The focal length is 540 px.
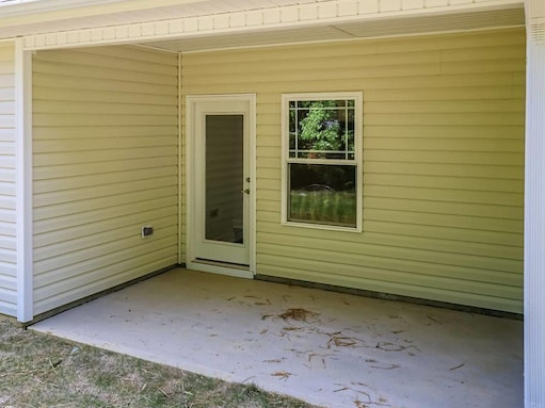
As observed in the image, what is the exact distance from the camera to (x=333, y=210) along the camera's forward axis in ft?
19.5

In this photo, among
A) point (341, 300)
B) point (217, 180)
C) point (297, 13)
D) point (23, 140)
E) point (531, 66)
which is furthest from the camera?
point (217, 180)

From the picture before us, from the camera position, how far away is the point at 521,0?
293 cm

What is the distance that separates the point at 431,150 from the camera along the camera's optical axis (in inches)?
211

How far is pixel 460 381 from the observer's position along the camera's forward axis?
12.6ft

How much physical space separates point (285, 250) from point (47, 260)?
257cm

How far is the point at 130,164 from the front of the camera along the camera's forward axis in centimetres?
598

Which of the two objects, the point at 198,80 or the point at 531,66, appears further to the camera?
the point at 198,80

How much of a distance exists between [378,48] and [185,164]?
9.01 feet

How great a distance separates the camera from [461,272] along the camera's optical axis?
210 inches

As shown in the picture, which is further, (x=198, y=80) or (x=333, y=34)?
(x=198, y=80)

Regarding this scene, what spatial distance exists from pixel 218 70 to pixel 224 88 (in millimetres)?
241

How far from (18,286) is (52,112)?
5.30 feet

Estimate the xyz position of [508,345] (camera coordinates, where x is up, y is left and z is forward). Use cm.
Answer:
(-116, -193, 449)

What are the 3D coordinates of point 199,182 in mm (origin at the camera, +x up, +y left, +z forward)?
(268, 914, 6785)

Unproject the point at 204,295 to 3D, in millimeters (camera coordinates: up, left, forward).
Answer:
(-982, 731, 5770)

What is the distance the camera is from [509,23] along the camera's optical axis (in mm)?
4863

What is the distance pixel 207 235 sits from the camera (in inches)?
269

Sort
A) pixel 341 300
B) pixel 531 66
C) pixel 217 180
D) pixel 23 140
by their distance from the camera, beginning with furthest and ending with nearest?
pixel 217 180 > pixel 341 300 > pixel 23 140 > pixel 531 66

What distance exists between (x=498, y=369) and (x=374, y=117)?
8.79ft

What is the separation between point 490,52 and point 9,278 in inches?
193

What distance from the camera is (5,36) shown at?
468 cm

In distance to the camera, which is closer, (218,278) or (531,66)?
(531,66)
